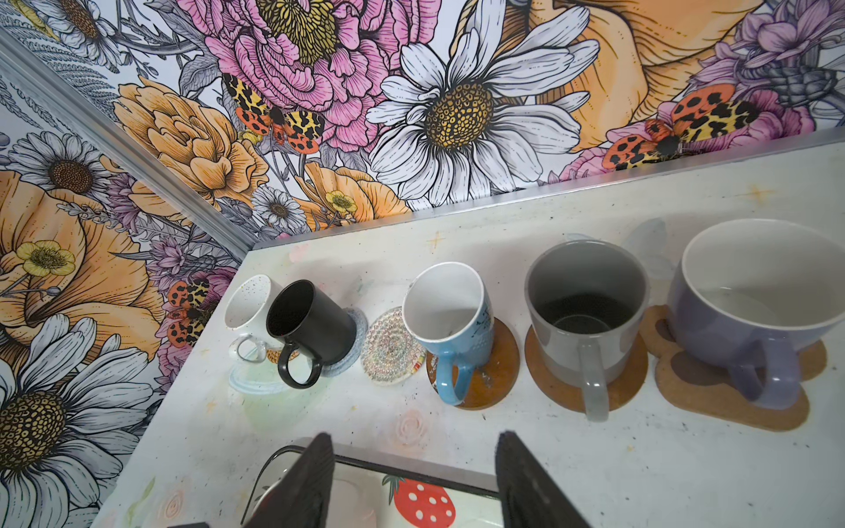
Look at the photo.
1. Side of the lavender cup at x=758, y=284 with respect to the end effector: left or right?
right
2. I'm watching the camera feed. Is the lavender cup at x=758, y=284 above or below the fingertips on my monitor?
above
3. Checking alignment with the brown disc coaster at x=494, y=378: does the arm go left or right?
right
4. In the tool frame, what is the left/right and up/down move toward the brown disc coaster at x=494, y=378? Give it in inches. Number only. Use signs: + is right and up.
3.6, -5.9
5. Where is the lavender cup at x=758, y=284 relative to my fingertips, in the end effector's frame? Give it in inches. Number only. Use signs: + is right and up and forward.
11.8, -1.2, 6.3
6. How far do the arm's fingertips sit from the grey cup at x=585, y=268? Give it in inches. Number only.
8.9
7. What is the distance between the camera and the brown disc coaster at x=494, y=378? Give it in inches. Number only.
12.8
